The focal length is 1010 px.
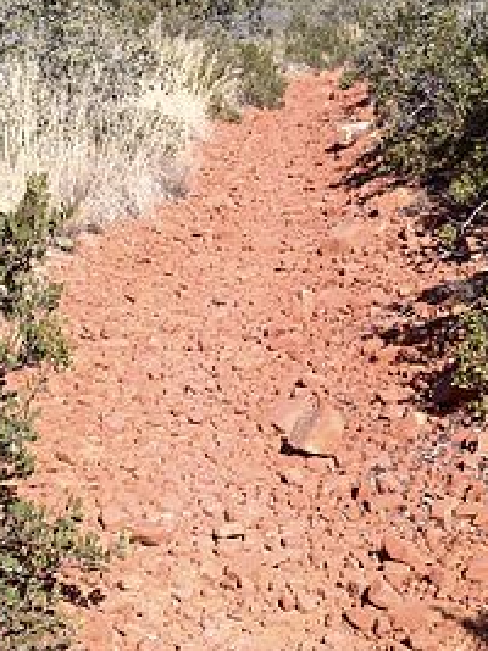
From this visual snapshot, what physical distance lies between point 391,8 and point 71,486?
10309 mm

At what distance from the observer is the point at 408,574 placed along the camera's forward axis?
3.35 meters

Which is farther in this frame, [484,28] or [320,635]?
[484,28]

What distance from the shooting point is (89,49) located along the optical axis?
8490 mm

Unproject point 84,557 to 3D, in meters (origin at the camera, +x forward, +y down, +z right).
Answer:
(3.10, 0.70, -0.48)

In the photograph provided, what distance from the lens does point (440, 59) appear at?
8.06 m

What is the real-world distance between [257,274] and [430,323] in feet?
5.33

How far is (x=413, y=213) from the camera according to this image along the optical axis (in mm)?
6627

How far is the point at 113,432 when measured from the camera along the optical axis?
4390mm

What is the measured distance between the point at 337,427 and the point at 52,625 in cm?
167

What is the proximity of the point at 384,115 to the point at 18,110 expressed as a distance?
3.56m

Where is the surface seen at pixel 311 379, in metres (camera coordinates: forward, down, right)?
(4.78, 0.25, 0.32)

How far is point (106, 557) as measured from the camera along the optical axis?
10.4ft

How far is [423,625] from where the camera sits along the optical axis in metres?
3.10

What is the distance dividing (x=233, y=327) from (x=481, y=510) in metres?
2.28

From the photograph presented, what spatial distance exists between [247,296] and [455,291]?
53.3 inches

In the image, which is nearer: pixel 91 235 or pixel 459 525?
pixel 459 525

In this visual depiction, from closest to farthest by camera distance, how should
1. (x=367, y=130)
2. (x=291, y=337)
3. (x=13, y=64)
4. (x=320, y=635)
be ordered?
(x=320, y=635) < (x=291, y=337) < (x=13, y=64) < (x=367, y=130)

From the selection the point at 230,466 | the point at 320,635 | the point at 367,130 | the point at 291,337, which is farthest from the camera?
the point at 367,130

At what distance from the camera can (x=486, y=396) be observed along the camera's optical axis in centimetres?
412

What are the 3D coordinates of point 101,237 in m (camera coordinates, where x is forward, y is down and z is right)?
(6.91, -0.61, -0.97)

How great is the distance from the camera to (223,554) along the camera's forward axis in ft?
11.8

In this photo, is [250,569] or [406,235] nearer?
[250,569]
